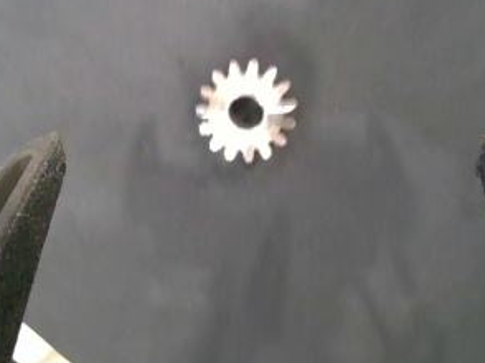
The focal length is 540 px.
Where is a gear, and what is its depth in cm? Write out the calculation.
Location: (244, 121)
Edges: (242, 155), (250, 61)
Size in the image = √((250 − 242)² + (155 − 61)²) = 94 px
Actual size ≈ 3.8 cm
Distance = focal length × actual size / size in the image = 540 × 3.8 / 94 = 21.8 cm
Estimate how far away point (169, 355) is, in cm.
27.6
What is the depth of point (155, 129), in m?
0.249
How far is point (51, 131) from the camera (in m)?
0.253
